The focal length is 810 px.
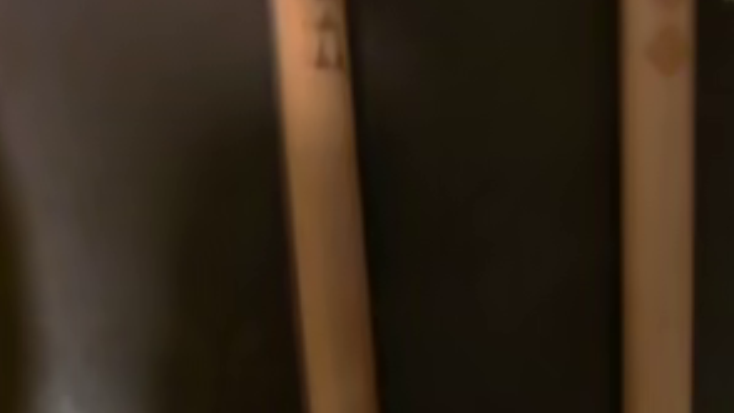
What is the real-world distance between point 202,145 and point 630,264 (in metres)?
0.052

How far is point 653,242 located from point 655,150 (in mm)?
11

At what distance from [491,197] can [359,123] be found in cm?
1.8

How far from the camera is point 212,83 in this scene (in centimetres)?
9.7

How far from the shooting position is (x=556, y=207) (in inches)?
3.76

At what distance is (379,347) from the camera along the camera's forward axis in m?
0.096

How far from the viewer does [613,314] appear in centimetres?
9.5

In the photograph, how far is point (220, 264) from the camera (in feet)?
0.317

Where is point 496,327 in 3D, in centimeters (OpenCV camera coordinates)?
(1.6, 1.5, 9.6)

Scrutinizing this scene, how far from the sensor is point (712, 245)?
3.75 inches

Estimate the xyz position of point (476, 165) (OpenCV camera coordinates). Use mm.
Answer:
(13, -5, 96)

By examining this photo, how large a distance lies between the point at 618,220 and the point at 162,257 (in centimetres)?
5.4

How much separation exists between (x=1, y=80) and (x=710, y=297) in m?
0.088

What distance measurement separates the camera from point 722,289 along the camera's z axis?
0.311 feet

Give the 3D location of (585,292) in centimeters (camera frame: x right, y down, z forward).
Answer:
(2.6, 1.0, 9.5)

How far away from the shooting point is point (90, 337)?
9.7cm

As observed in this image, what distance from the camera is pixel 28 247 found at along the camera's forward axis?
9.7 centimetres
